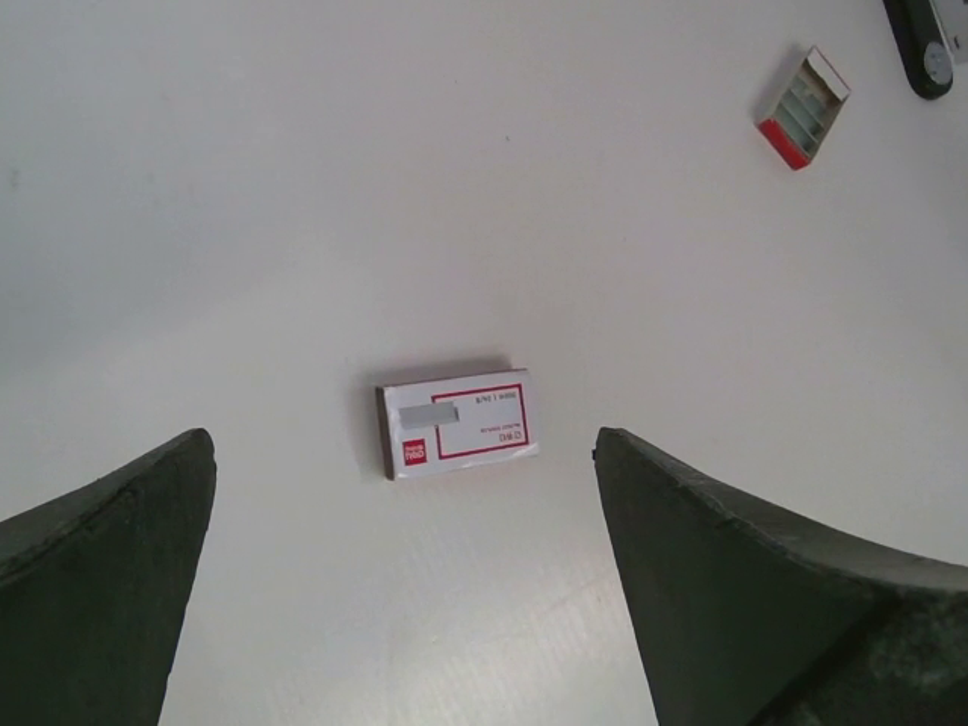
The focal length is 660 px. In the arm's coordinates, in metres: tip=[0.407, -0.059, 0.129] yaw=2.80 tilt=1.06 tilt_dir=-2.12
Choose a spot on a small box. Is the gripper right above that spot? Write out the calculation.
Small box: pixel (459, 422)
Going straight down, the gripper lands at: (305, 450)
Offset right in the image ≈ 0.066 m
Offset up in the image ≈ 0.012 m
Image right, in the arm's axes = (cos(yaw), sin(yaw)) = (cos(2.80), sin(2.80)) = (-0.942, 0.335)
Image up, in the arm's axes = (-sin(yaw), cos(yaw)) = (-0.335, -0.942)
Move = offset right * image right + offset up * image up = 0.066 * (-0.942, 0.335) + 0.012 * (-0.335, -0.942) = (-0.066, 0.011) m
New position = tip + move = (0.407, -0.059) + (-0.066, 0.011) = (0.341, -0.048) m
Length of the move = sqrt((-0.066)^2 + 0.011^2) = 0.067 m
Lined up (within 0.02 m)? 0.067 >= 0.02, so no
